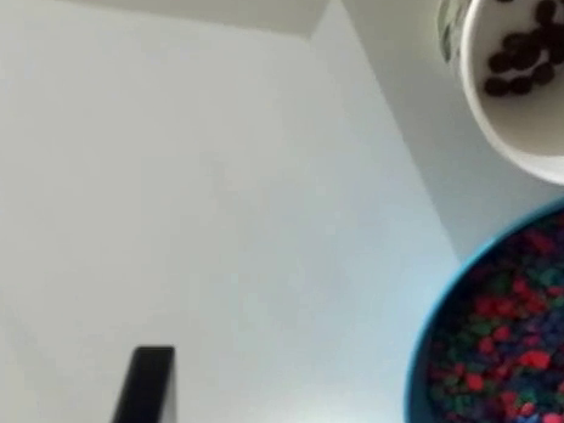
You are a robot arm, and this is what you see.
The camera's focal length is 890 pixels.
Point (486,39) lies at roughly 0.384 meters from the camera.
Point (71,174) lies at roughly 0.401 meters from the camera.
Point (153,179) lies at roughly 0.403 meters from the camera.
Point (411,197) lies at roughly 0.411 meters from the camera.
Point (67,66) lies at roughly 0.388 meters from the camera.
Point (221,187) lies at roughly 0.405 meters from the camera.
